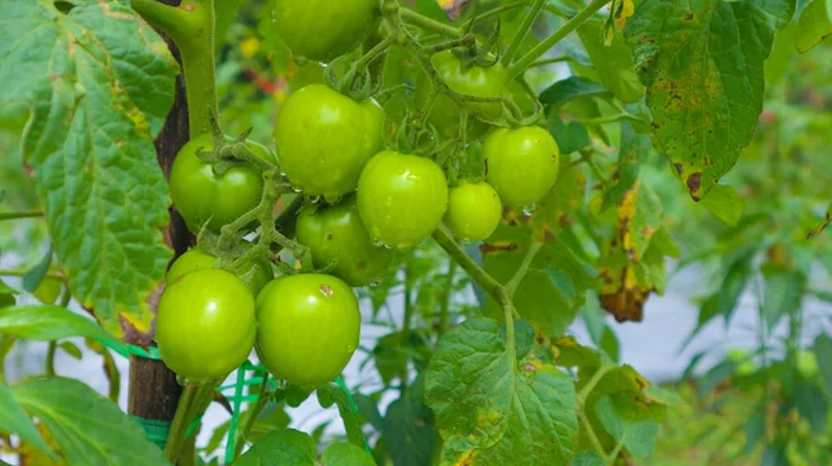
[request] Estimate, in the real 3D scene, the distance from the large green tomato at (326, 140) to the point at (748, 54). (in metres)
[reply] 0.230 metres.
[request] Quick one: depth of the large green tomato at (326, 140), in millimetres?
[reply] 683 millimetres.
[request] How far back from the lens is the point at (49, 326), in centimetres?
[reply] 62.0 centimetres.
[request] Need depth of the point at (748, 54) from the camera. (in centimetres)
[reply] 70.3 centimetres.
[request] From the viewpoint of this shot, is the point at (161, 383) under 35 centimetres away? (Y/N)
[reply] N.
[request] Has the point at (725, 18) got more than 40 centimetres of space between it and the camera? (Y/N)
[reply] Y.
